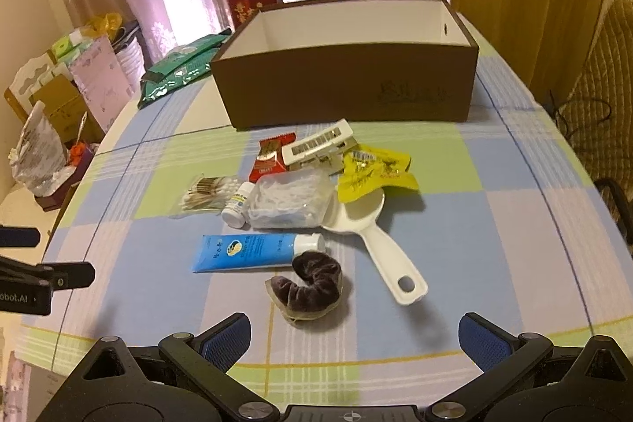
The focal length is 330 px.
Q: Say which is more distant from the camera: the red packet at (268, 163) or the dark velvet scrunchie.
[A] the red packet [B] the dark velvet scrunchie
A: A
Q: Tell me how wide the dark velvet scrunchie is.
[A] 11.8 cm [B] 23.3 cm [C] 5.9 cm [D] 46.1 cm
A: C
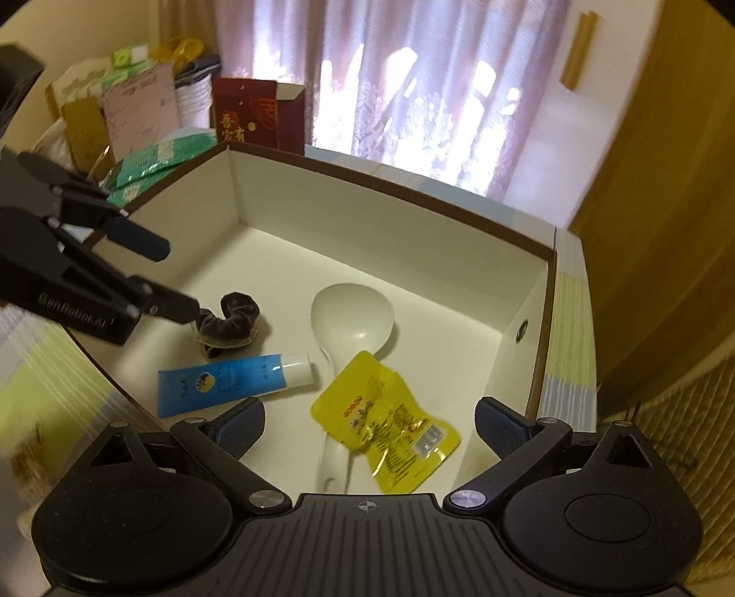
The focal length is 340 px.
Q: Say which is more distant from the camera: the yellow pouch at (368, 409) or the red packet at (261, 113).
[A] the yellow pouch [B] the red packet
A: B
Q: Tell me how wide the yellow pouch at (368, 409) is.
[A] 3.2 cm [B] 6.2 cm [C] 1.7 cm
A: B
